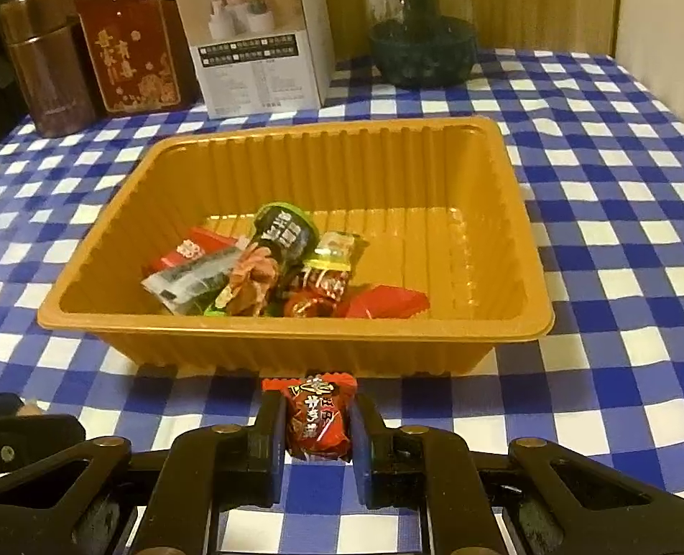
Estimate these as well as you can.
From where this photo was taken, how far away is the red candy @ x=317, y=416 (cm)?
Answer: 13.4 centimetres
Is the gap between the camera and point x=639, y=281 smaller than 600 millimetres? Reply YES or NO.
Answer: YES
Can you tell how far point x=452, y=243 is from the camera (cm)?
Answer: 37.3 centimetres
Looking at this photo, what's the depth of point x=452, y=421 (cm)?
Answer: 26.8 centimetres
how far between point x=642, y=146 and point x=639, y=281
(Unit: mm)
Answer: 204 millimetres
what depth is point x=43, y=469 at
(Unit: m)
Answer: 0.075 metres
